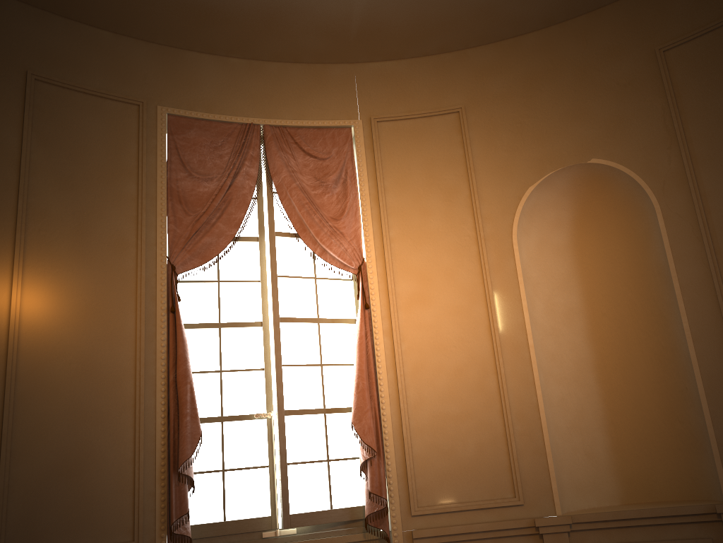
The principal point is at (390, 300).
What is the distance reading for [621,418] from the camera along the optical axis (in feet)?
13.9

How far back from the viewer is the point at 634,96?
4221mm

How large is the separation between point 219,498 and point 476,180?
2.73 m

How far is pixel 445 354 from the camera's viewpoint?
416 centimetres

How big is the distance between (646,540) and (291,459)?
218 centimetres

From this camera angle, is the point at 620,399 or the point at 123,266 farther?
the point at 620,399

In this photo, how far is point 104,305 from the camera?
3.70 metres

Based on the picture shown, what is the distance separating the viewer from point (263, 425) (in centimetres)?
409

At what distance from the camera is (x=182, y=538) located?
354cm

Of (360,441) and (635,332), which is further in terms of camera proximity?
(635,332)

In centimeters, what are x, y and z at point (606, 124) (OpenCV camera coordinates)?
(148, -120, 427)

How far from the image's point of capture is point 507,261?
14.0ft

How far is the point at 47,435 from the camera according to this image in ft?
11.0

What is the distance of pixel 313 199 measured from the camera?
444 cm

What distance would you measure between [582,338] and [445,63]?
2.28 meters

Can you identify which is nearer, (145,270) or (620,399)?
(145,270)

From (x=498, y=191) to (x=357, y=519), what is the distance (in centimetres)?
241

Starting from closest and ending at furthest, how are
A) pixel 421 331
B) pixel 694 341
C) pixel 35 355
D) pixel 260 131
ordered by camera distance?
pixel 35 355, pixel 694 341, pixel 421 331, pixel 260 131

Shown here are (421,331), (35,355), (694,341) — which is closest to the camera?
(35,355)

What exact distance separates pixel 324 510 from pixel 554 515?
143 centimetres

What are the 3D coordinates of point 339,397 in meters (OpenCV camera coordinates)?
(-0.35, 0.66, 4.24)

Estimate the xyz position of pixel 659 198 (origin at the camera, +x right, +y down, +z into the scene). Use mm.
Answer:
(1725, -653, 4010)

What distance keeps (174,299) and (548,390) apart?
8.21 ft
